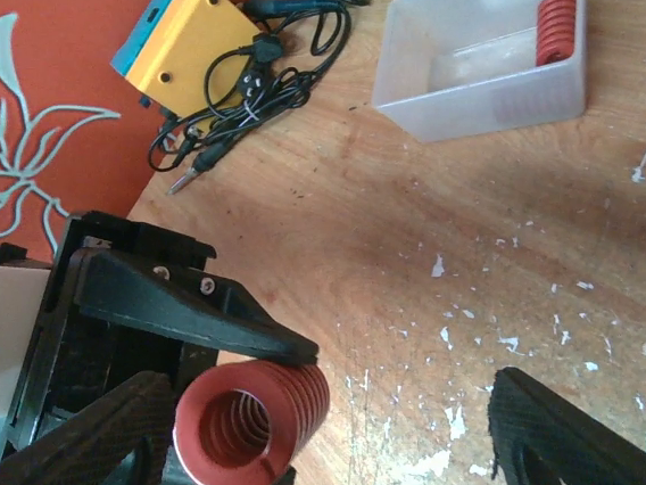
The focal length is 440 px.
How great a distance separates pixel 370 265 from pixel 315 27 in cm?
33.1

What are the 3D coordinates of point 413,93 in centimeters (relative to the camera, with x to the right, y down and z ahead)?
(7.9, -12.9, 38.2)

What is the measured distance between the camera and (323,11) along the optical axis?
53.5 centimetres

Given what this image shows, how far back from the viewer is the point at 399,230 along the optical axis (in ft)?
1.226

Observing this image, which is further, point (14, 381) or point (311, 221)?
point (311, 221)

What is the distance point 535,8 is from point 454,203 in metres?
0.166

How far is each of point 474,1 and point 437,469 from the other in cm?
35.3

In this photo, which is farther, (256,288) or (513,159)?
(256,288)

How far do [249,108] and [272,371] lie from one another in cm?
45.6

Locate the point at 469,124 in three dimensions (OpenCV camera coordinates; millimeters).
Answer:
(115, -92, 343)

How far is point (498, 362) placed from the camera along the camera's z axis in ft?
0.959

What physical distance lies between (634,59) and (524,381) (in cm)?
32.5

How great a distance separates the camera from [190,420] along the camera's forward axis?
0.346ft

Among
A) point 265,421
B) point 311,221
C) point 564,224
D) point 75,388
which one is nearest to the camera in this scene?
point 265,421

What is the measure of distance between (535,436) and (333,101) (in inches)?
17.57

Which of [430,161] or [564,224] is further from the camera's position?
[430,161]

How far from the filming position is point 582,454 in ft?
0.200

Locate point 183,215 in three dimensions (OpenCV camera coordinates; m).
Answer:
(-0.183, -0.035, 0.583)

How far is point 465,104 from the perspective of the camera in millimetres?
315

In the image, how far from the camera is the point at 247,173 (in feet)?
1.741

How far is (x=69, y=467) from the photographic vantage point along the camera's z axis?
0.061 meters

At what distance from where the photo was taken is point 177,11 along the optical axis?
513 mm

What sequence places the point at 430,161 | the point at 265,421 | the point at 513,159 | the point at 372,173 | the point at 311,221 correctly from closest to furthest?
1. the point at 265,421
2. the point at 513,159
3. the point at 430,161
4. the point at 372,173
5. the point at 311,221
